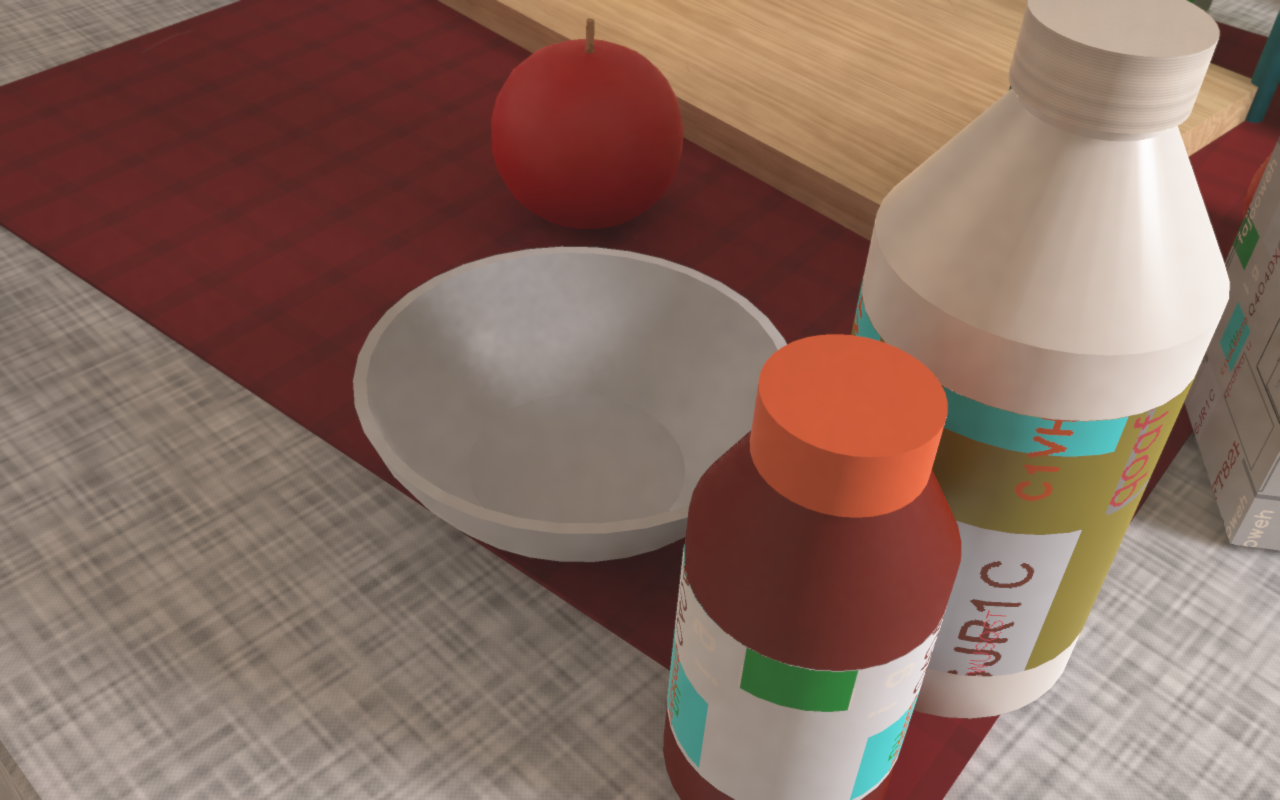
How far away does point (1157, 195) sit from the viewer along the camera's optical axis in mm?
203

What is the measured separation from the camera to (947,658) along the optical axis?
259 mm

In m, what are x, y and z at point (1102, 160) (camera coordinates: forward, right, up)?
(0.201, 0.075, 0.039)

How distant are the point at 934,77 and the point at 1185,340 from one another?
29.1 cm

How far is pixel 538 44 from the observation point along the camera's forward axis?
0.501 metres

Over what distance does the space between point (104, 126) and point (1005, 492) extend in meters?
0.356

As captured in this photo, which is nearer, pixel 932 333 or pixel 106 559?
pixel 932 333

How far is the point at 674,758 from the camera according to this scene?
24.9 centimetres

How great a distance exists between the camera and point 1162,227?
0.205 meters

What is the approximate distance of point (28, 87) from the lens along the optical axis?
1.518ft

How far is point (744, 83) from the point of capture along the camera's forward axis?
0.464 meters

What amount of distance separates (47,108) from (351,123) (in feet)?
0.360

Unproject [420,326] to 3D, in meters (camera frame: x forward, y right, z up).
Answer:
(0.320, -0.056, 0.019)

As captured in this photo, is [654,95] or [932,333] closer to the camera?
[932,333]

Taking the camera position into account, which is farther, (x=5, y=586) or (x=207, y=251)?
(x=207, y=251)

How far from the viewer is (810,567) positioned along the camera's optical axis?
198 millimetres

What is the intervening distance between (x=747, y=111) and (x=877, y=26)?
98 millimetres
